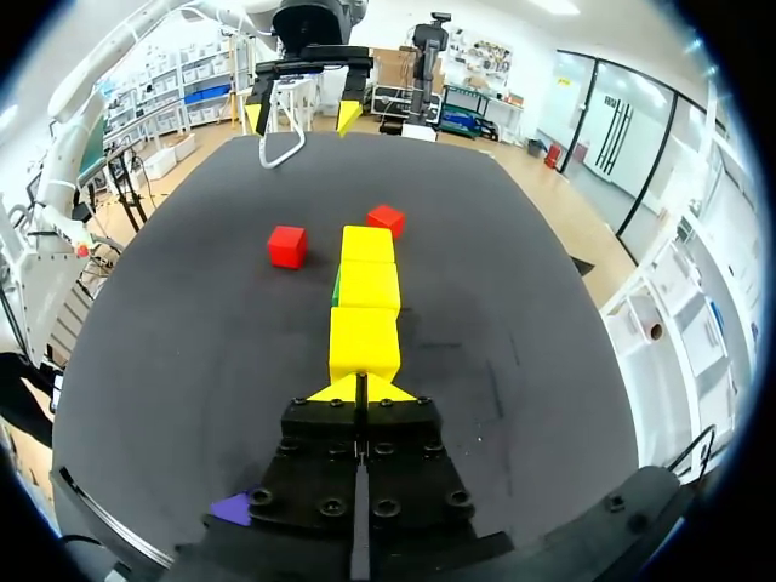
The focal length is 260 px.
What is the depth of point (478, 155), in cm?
51.9
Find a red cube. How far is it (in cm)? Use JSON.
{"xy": [286, 245], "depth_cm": 22.9}
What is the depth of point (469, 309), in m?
0.231
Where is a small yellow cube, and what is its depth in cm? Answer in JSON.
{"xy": [367, 284], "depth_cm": 12.7}
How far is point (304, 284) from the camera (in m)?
0.234
